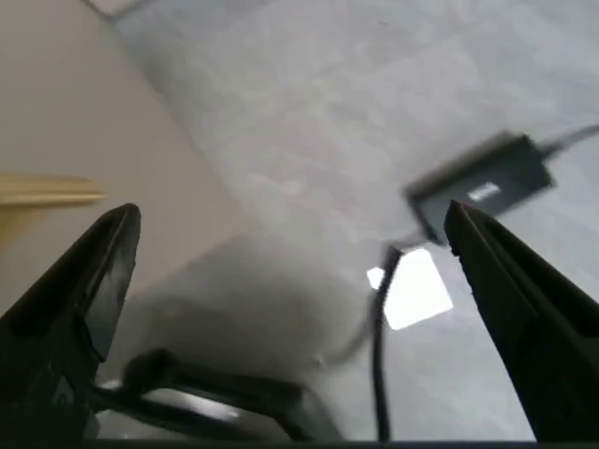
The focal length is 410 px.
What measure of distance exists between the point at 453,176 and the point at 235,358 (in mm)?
479

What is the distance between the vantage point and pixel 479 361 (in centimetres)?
69.0

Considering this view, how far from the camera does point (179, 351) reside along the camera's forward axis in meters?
0.73

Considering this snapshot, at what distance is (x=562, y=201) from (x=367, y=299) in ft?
1.07

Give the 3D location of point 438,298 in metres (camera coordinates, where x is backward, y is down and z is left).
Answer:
(-0.683, 0.121, -0.224)

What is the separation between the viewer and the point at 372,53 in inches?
26.20

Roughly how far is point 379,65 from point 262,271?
1.277 feet

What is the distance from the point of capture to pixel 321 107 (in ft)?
2.21

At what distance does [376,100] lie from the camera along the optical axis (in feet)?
2.18

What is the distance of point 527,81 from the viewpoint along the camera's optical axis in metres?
0.63

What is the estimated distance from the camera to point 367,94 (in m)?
0.67

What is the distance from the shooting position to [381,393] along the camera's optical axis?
27.88 inches

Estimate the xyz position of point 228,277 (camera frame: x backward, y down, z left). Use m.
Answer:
(-0.707, 0.093, 0.124)

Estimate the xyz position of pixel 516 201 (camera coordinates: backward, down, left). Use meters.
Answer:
(-0.614, -0.033, -0.311)

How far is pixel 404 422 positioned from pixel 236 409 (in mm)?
339

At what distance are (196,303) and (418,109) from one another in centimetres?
49.5

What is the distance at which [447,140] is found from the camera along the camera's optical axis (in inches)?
25.72

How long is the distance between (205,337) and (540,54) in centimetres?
70.1
